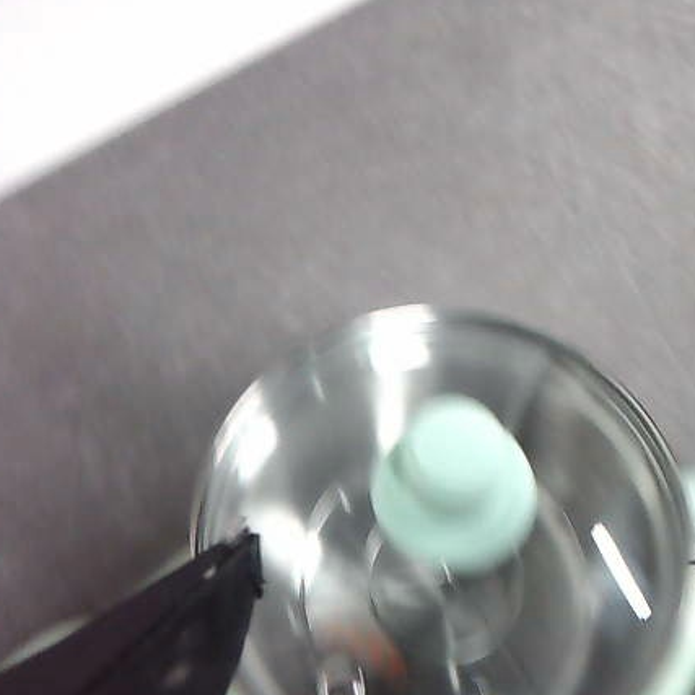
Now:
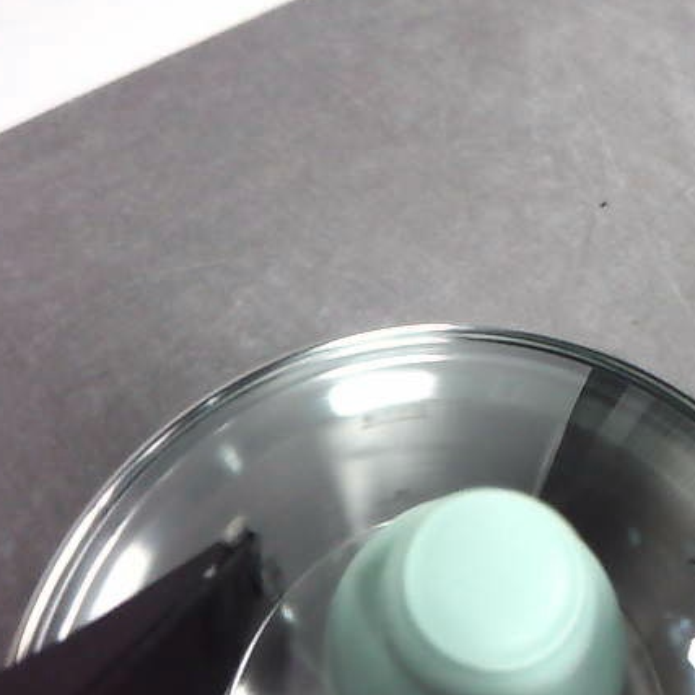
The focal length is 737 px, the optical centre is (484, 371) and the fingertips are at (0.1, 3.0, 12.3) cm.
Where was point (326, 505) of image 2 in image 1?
[366, 429]
